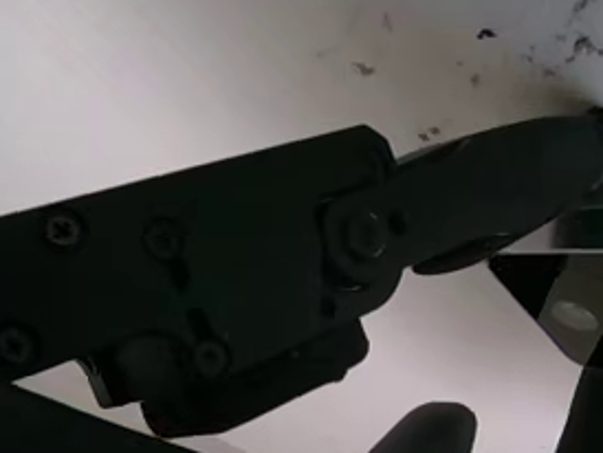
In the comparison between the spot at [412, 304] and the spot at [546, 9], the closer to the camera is the spot at [546, 9].
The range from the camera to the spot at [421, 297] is 0.25m.
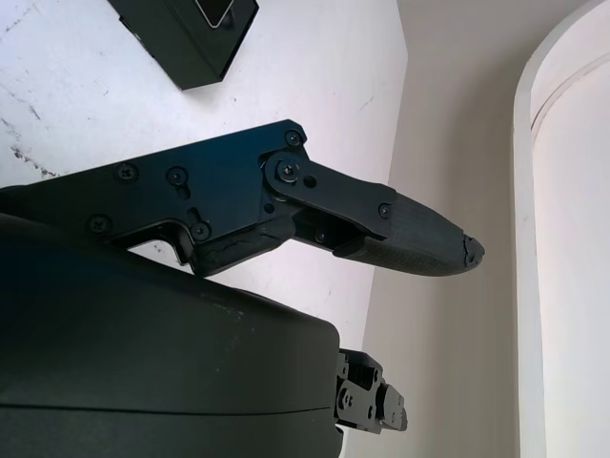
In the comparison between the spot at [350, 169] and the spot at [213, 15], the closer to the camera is the spot at [213, 15].
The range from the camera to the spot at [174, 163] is 0.08m.
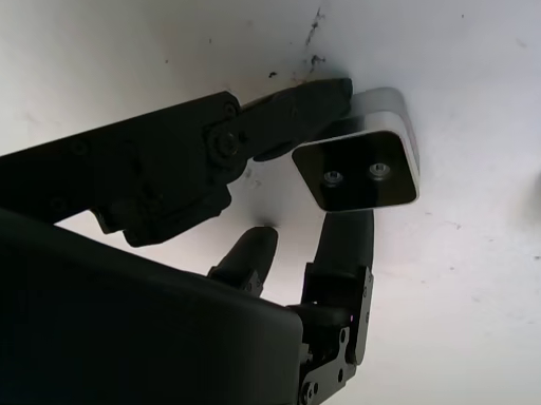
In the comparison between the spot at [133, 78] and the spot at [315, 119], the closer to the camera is the spot at [315, 119].
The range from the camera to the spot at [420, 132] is 0.16m.
